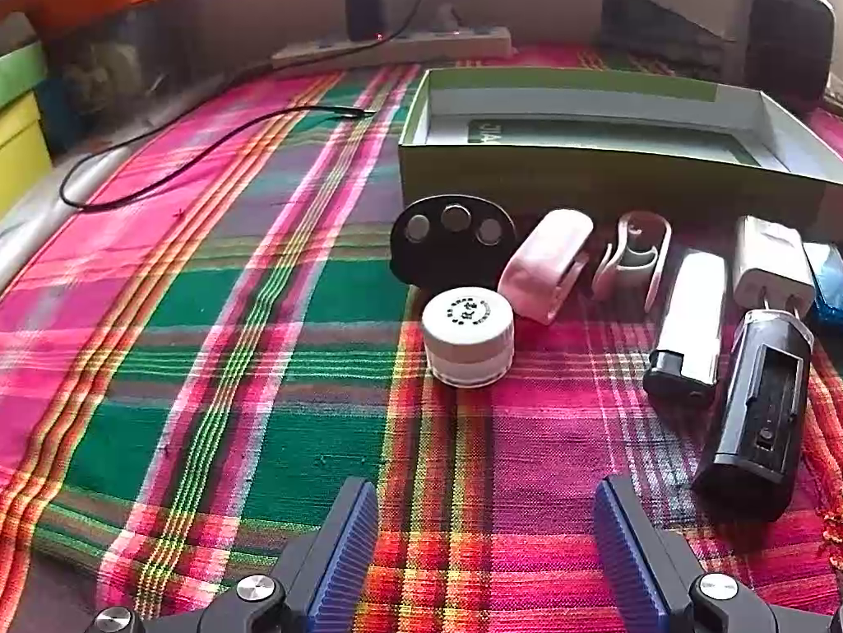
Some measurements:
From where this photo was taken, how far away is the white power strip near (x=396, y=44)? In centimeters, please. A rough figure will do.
about 44 centimeters
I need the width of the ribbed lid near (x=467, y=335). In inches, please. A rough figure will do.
about 1 inch
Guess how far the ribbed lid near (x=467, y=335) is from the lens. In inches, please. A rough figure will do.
about 6 inches
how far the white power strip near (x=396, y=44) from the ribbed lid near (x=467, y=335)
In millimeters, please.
about 443 millimeters
